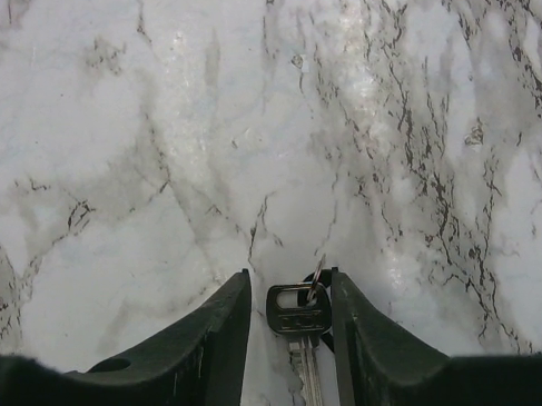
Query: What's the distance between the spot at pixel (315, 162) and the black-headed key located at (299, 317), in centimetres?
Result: roughly 5.7 centimetres
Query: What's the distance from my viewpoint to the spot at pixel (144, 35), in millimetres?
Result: roughly 171 millimetres
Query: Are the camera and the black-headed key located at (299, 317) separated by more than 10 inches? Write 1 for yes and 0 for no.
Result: 0
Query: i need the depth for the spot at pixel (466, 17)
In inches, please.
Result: roughly 6.0 inches
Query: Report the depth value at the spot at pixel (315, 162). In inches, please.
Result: roughly 6.3 inches
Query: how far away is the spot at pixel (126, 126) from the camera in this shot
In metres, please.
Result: roughly 0.172 metres
